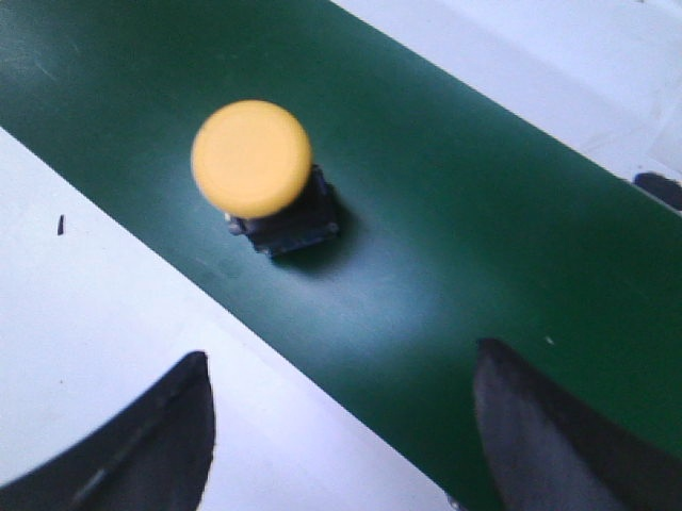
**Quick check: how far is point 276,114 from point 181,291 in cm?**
17.5 centimetres.

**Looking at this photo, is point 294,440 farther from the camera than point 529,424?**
Yes.

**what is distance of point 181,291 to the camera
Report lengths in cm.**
30.4 centimetres.

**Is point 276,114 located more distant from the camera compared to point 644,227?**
No.

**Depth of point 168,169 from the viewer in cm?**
24.4 centimetres.

